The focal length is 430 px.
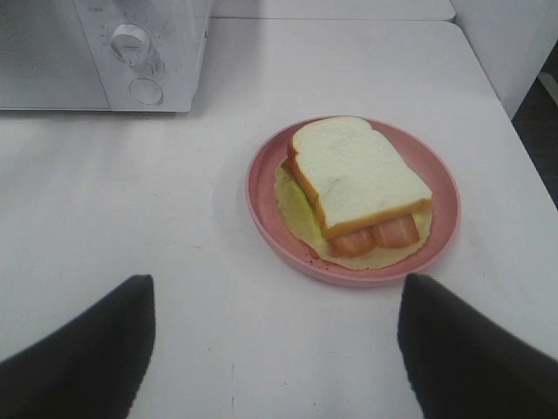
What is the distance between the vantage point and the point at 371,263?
0.402 m

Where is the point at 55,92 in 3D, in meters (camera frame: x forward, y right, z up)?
(0.492, -0.250, 0.112)

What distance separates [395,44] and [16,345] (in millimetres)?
595

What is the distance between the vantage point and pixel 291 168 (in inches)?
17.45

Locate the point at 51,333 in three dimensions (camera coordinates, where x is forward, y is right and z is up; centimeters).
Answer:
(36.3, -18.8, -11.5)

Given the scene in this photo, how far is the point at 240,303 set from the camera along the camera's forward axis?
0.384 meters

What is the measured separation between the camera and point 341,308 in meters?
0.383

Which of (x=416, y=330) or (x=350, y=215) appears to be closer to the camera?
(x=416, y=330)

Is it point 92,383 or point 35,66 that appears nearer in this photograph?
point 92,383

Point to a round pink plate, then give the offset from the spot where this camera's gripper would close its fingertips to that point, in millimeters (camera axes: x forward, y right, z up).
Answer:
(262, 205), offset (320, -17, 19)

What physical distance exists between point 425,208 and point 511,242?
0.326 feet

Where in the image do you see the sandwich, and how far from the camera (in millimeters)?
(357, 179), 411 millimeters

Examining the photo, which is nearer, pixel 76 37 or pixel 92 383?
pixel 92 383

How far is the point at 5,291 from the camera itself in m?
0.387

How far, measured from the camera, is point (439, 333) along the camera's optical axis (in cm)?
9.7

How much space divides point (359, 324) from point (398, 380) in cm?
5.2

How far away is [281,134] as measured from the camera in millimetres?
479

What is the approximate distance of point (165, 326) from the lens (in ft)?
1.212

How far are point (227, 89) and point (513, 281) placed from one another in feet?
1.298
